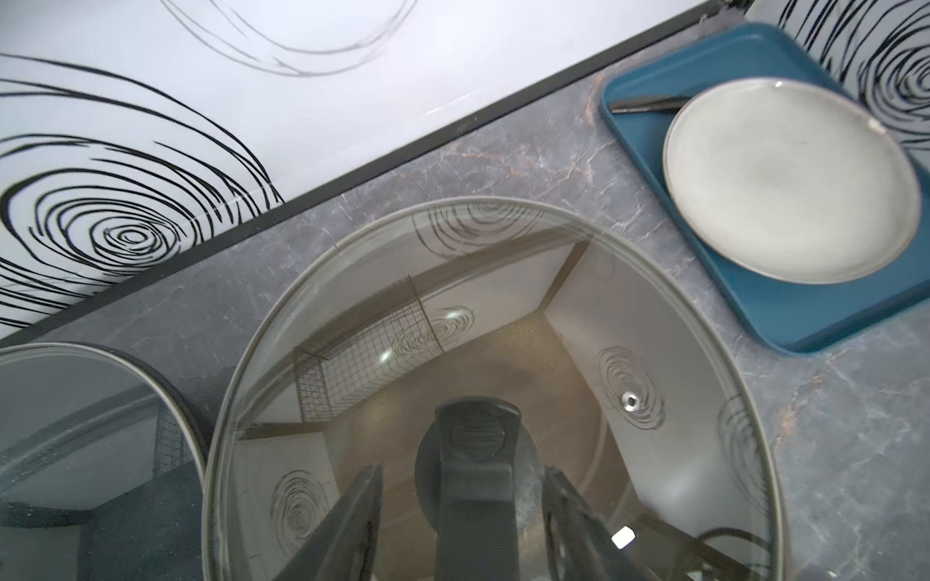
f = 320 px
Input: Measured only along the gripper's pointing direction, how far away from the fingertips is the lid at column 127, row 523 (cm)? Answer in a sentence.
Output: Counting only the direction the gripper points, the lid at column 127, row 523 is ahead of the jaw tips by 9.7cm.
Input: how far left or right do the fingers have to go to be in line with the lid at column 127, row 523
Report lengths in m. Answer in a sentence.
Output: The lateral move that lines the hand up with the lid at column 127, row 523 is 0.277m left.
